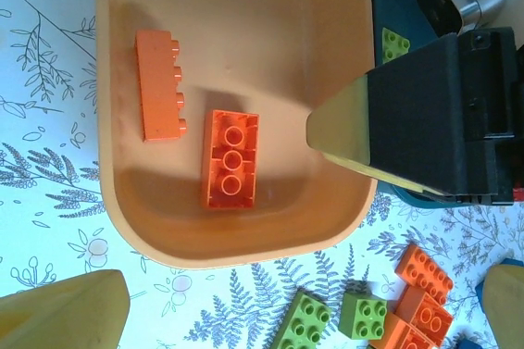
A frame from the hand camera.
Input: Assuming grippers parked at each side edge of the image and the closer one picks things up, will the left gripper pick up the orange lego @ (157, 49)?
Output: yes
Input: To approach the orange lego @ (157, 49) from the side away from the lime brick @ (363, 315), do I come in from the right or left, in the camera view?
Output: left
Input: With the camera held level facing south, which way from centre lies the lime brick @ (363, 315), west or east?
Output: west
